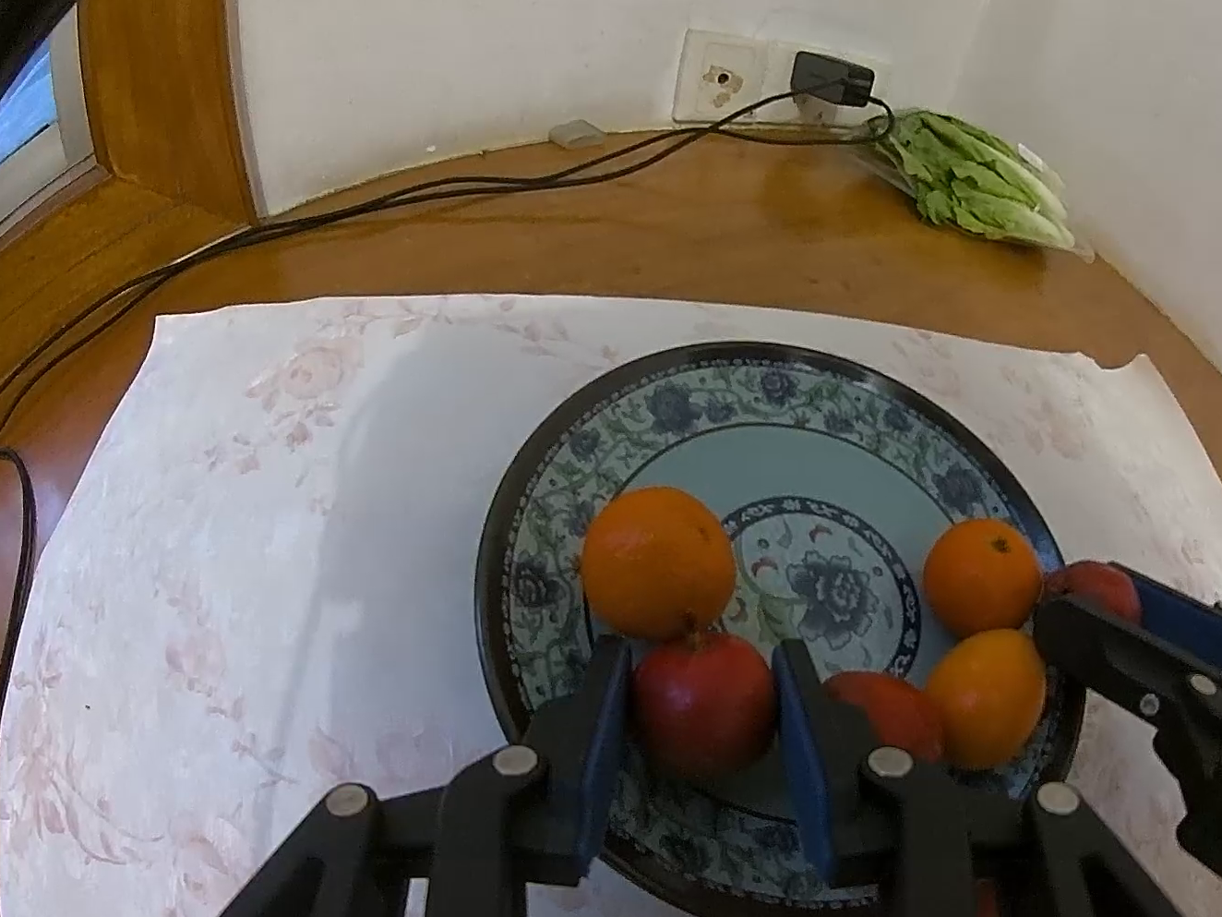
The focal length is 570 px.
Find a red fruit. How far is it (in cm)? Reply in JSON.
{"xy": [702, 705], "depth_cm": 10.2}
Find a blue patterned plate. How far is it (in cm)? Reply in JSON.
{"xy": [831, 475], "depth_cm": 18.0}
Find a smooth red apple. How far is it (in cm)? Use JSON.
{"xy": [1102, 584], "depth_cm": 12.1}
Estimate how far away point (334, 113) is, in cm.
23.7
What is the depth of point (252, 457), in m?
0.149
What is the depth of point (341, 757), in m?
0.107
